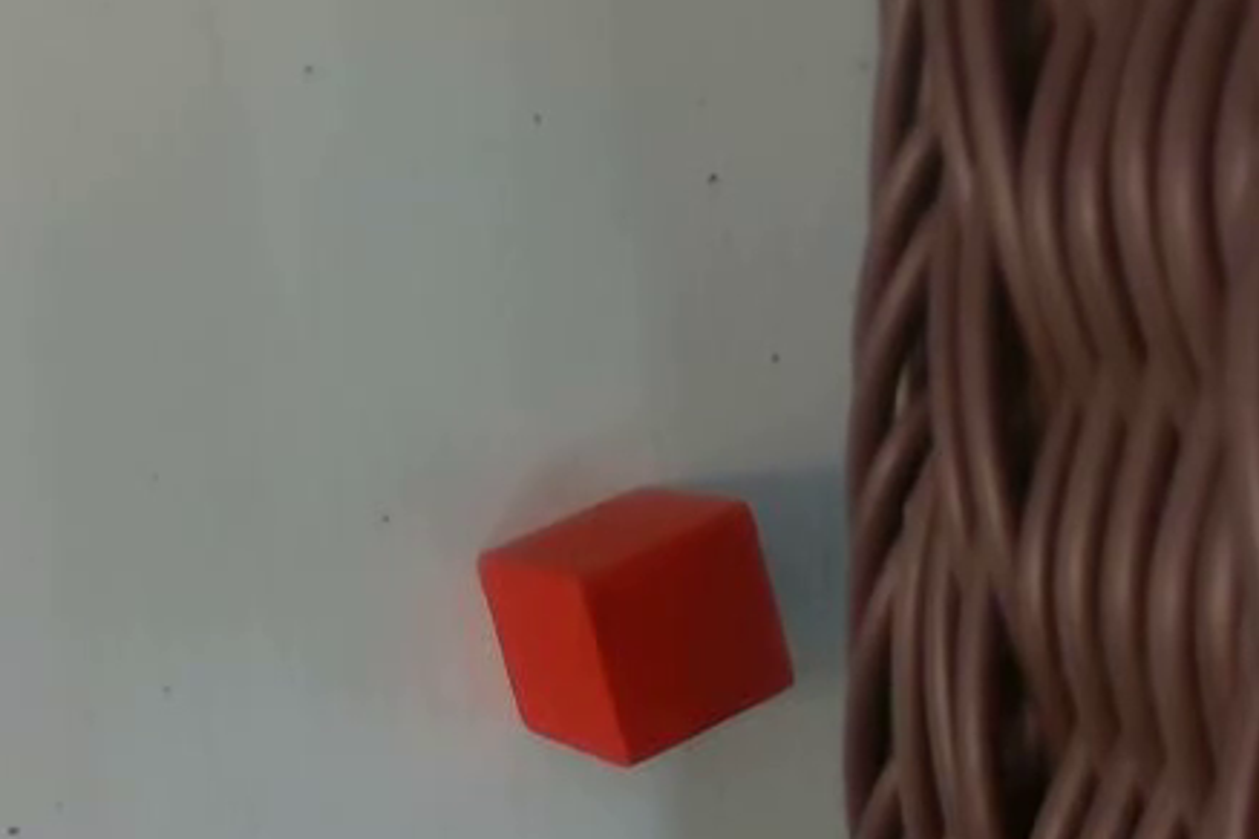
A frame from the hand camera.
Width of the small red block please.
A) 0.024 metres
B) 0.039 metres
B)
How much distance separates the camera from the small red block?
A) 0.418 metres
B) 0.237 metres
B)
